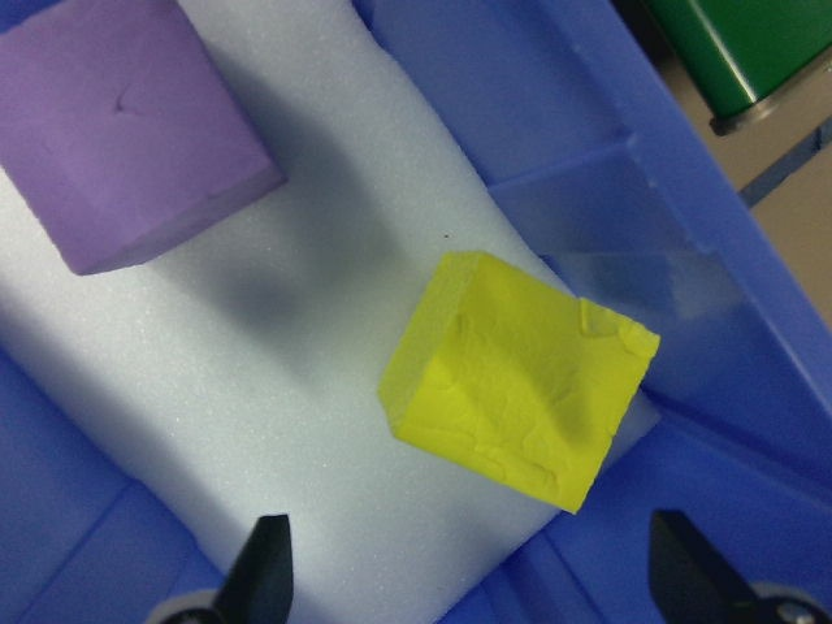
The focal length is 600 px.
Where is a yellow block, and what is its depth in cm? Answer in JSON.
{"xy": [520, 377], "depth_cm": 17.2}
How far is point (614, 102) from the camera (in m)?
0.12
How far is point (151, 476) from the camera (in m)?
0.22
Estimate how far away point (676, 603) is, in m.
0.13
